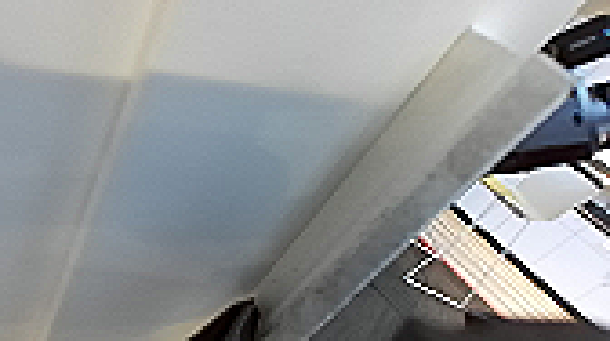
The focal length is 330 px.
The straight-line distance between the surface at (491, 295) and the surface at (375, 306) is 139 cm.
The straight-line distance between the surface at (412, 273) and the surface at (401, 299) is 33 cm.
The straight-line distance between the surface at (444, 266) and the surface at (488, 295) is 41 cm.
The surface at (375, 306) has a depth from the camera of 176 cm.
